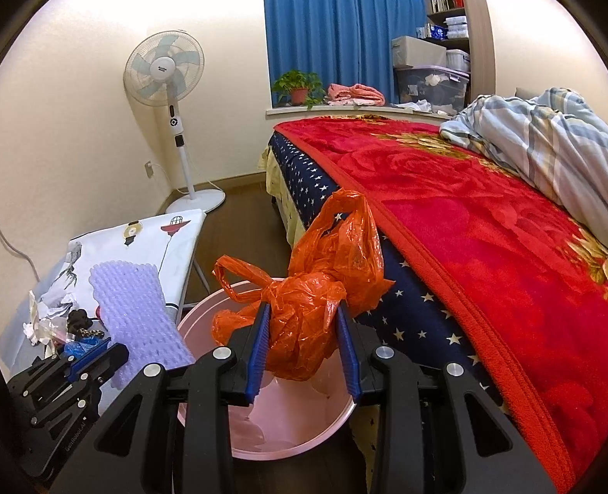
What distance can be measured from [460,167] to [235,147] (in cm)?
139.3

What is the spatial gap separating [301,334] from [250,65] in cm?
158.8

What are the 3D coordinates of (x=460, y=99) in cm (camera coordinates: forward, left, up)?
(151.1, -142.5, 135.2)

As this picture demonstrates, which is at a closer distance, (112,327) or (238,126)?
(112,327)

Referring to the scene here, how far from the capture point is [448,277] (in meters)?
0.154

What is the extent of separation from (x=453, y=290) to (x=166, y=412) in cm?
17.8

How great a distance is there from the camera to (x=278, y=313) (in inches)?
4.34

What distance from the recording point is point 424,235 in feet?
0.648

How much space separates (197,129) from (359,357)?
5.218ft

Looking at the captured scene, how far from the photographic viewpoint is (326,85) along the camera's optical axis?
1.769 meters

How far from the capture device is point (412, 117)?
1528mm

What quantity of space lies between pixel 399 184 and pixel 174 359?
31.5cm

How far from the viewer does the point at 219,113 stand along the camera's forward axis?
4.138 ft

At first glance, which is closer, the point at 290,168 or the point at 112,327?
the point at 112,327

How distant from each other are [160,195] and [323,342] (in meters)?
1.522

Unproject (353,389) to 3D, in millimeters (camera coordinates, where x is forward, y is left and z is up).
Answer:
(66, -16, -46)

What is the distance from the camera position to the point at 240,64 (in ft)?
3.637

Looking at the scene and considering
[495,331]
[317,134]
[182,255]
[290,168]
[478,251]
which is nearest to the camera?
[495,331]

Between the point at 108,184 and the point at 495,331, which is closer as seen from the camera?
the point at 495,331

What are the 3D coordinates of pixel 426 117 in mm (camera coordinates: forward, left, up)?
(1545, -991, 1053)

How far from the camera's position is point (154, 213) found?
1178 millimetres

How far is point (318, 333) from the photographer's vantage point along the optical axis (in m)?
0.106

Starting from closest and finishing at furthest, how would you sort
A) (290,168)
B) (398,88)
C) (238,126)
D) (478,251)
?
1. (478,251)
2. (290,168)
3. (238,126)
4. (398,88)
